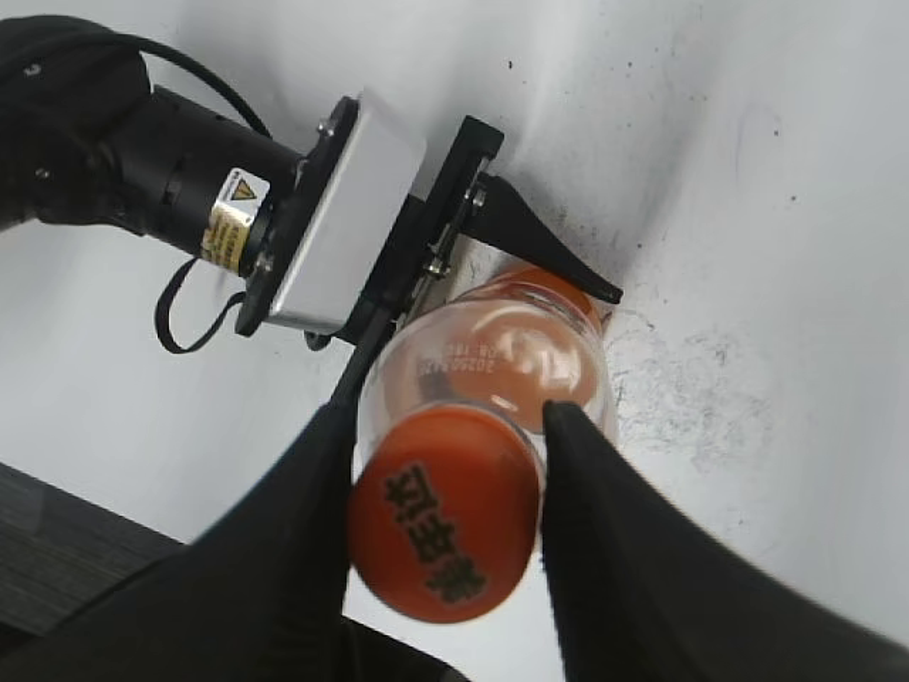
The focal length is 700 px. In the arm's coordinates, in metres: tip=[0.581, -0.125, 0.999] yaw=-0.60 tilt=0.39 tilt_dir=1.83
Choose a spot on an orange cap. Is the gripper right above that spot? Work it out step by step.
Orange cap: at (443, 507)
Going straight down, the gripper lands at: (450, 460)
Gap right in the image ~ 0.004 m
Gap up in the image ~ 0.001 m
Image right, in the arm's axes = (cos(yaw), sin(yaw)) = (cos(-0.60), sin(-0.60)) = (0.825, -0.565)
Image up, in the arm's axes = (-sin(yaw), cos(yaw)) = (0.565, 0.825)
Move = gap right * image right + gap up * image up = 0.004 * (0.825, -0.565) + 0.001 * (0.565, 0.825) = (0.004, -0.001) m
Target = tip + move = (0.581, -0.125) + (0.004, -0.001) = (0.585, -0.126) m
Distance to move = sqrt(0.004**2 + (-0.001)**2) = 0.004 m
Lined up (within 0.02 m)? 0.004 < 0.02, so yes
